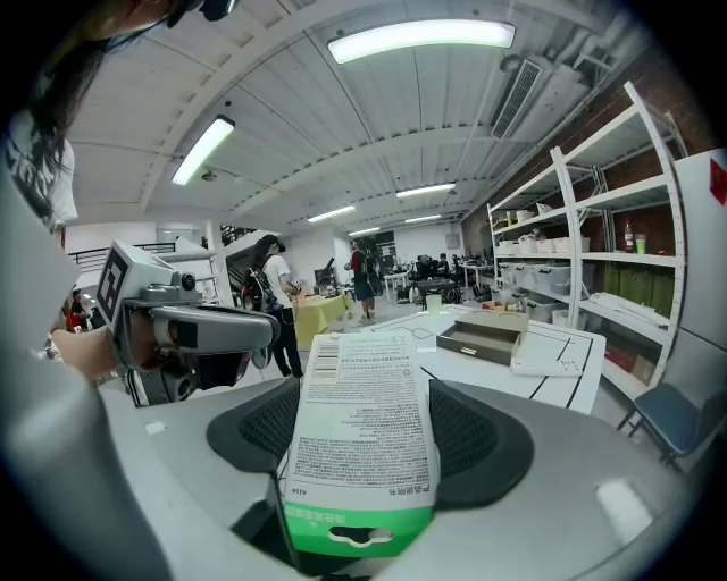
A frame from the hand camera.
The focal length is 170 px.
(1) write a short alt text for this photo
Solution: a gripper holds a white and green package in a busy workshop with shelves, tables and people in the background.
(2) Need depth of the container seen at (483, 337) from the camera. (Unit: feet) Just the number.
Solution: 1.7
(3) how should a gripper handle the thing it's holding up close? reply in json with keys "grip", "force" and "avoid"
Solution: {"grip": "hold it flat by its two long sides", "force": "gentle but firm", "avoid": "crushing or bending the packaging"}
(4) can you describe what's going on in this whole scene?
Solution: it's a fisheye view of a large indoor workspace with bright ceiling lights, white shelves on the right and a white table with an open box on it. a few people are standing around in the background, and someone with long hair is close by on the left. in front, a gripper is holding a package covered in small print.
(5) Taking depth into account, what's the distance between the point at (456, 161) and the container seen at (483, 337)? (Unit: feet) Just the number.
Solution: 12.2
(6) distance camera the point at (284, 330)
(Unit: feet) Just the number.
Solution: 4.8
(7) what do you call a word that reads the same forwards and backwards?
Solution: a palindrome
(8) How much deeper does the point at (354, 213) sit in the image than the point at (444, 283)? (Unit: feet) Just the number.
Solution: 7.6
